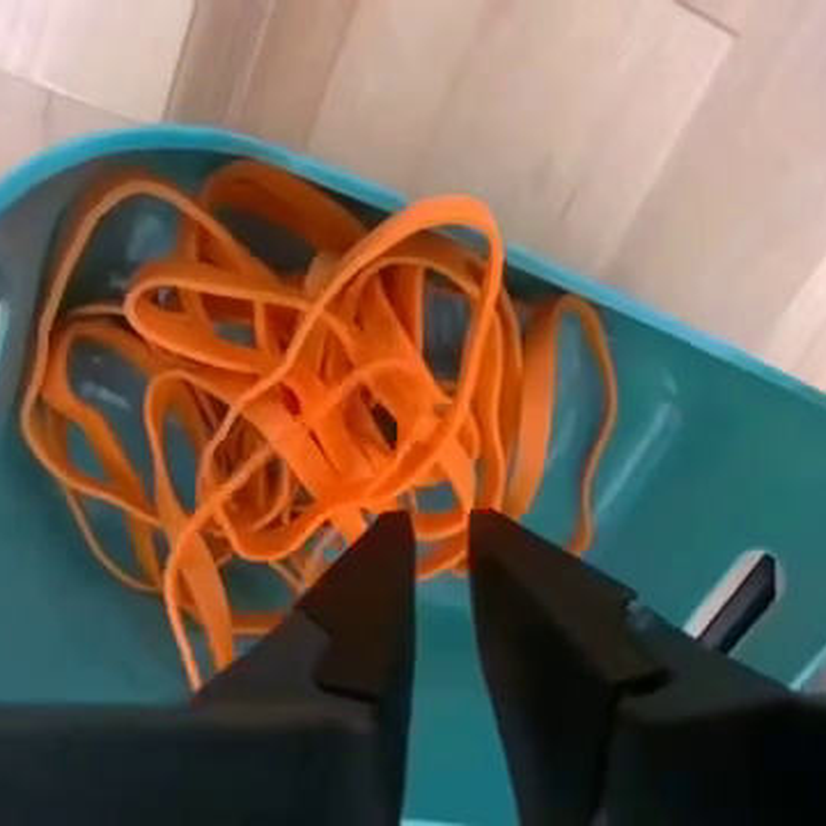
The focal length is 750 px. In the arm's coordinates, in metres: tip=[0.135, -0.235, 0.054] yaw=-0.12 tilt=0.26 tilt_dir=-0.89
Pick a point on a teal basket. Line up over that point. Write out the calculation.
Teal basket: pixel (751, 469)
Going straight down, the gripper lands at: (397, 457)
Offset right in the picture ≈ 0.074 m
Offset up in the picture ≈ -0.012 m
Picture right, in the arm's axes = (cos(yaw), sin(yaw)) = (cos(-0.12), sin(-0.12)) = (0.993, -0.120)
Picture up, in the arm's axes = (-sin(yaw), cos(yaw)) = (0.120, 0.993)
Move = offset right × picture right + offset up × picture up = 0.074 × (0.993, -0.120) + (-0.012) × (0.120, 0.993) = (0.072, -0.021) m
New position = tip + move = (0.135, -0.235) + (0.072, -0.021) = (0.207, -0.256) m
Length of the move = √(0.072² + (-0.021)²) = 0.075 m
Lined up already (within 0.02 m)? 0.075 ≥ 0.02, so no
